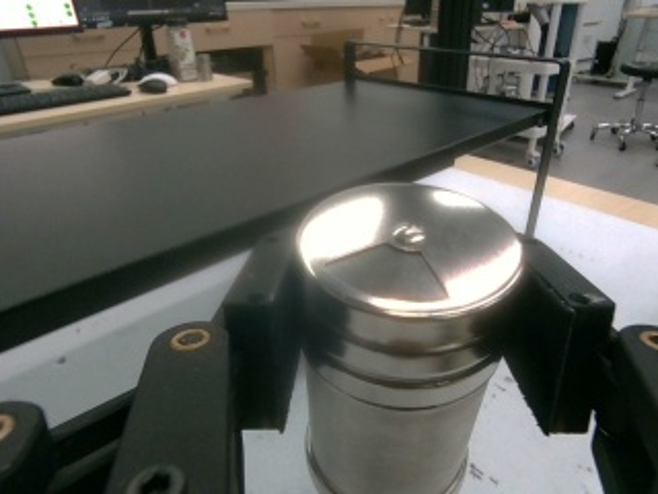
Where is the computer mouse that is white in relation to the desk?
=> The white mouse is on top of the wooden desk.
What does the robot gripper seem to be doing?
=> Grasping a metal canister
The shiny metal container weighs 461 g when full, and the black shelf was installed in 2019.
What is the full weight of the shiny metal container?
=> 461 g
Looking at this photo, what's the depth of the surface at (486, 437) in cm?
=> That's 25.1 centimetres.
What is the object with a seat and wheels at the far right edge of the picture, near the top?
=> A rolling stool or chair
